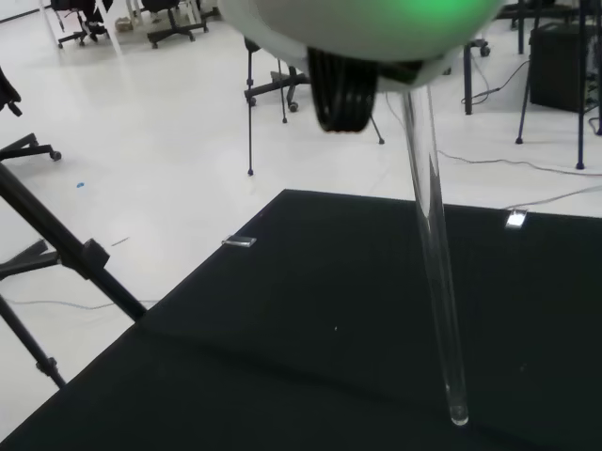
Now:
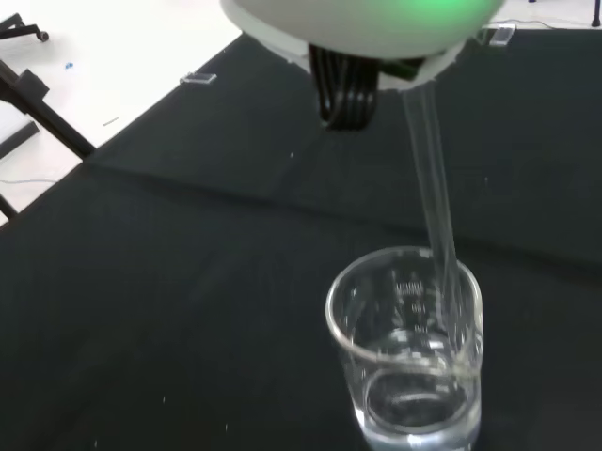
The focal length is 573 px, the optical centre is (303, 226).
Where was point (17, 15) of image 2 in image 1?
[32, 135]
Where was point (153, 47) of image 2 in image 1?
[163, 170]
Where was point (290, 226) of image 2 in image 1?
[341, 408]
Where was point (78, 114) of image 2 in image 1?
[87, 233]
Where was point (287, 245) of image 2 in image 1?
[341, 429]
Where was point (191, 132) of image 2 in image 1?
[237, 298]
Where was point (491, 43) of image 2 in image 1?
[507, 225]
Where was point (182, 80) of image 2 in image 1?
[223, 242]
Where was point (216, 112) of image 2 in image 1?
[259, 278]
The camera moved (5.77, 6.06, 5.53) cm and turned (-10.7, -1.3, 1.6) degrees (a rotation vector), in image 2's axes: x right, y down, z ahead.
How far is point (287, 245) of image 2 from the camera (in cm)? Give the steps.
In image 1: (341, 429)
Lens distortion: small
Corrected for the turn = (341, 429) rotated by (10.7, 1.3, -1.6) degrees = (356, 314)
Disparity in x = 356 − 287 = 69 px
Pixels from centre = 356 − 303 = 53 px
Depth = (focal length × move right − pixels from centre × move ahead) ÷ disparity = (573 × 5.77 − 53 × 5.53) ÷ 69 = (3306.21 − 293.09) ÷ 69 = 3013.12 ÷ 69 = 43.7 cm
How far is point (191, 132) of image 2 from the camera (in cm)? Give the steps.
In image 1: (237, 298)
Lens distortion: small
Corrected for the turn = (237, 298) rotated by (10.7, 1.3, -1.6) degrees = (251, 192)
Disparity in x = 251 − 191 = 60 px
Pixels from centre = 251 − 303 = -52 px
Depth = (focal length × move right − pixels from centre × move ahead) ÷ disparity = (573 × 5.77 − (-52) × 5.53) ÷ 60 = (3306.21 − (-287.56)) ÷ 60 = 3593.77 ÷ 60 = 59.9 cm
